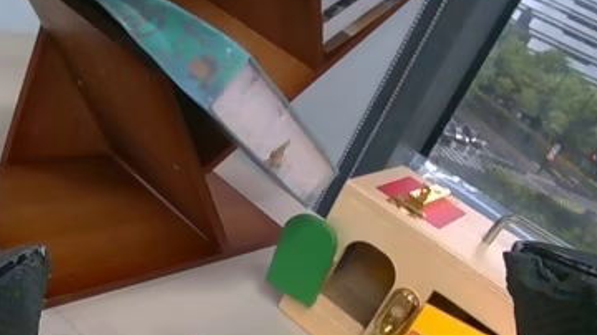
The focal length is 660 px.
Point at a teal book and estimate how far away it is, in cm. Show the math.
Position in the image: (193, 55)
Opposite edges: (181, 87), (229, 37)
Size in the image = √((229 − 181)² + (87 − 37)²) = 69 px
Actual size ≈ 2.9 cm
Distance from the camera = focal length × actual size / size in the image = 660 × 2.9 / 69 = 27.7 cm
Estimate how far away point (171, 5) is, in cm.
28.4
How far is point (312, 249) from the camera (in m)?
0.46
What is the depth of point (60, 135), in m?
0.52
